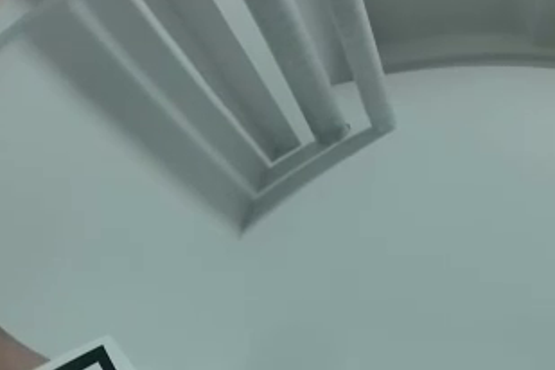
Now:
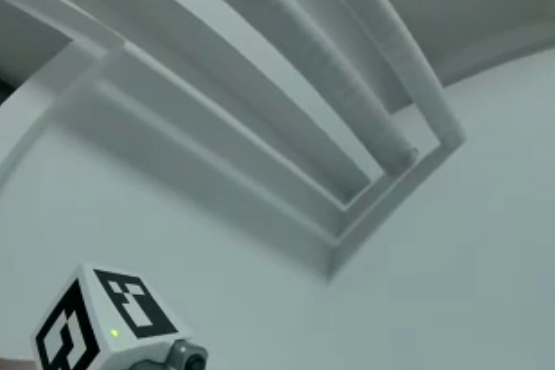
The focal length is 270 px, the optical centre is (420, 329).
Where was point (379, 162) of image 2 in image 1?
[312, 130]
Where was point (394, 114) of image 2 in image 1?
[334, 87]
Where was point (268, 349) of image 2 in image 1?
[179, 288]
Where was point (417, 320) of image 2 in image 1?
[317, 278]
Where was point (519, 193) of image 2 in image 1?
[423, 187]
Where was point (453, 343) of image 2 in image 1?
[343, 301]
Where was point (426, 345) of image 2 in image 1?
[321, 300]
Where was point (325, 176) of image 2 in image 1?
[259, 132]
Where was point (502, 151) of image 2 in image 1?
[420, 148]
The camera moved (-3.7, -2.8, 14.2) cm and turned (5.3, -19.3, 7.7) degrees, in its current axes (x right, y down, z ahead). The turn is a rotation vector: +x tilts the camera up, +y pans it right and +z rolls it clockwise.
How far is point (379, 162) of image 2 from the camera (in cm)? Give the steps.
Match in image 1: (312, 130)
Lens distortion: too large to triangulate
Depth ~ 89.3 cm
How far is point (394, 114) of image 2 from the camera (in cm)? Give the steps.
Match in image 1: (334, 87)
Lens distortion: too large to triangulate
Depth ~ 113.9 cm
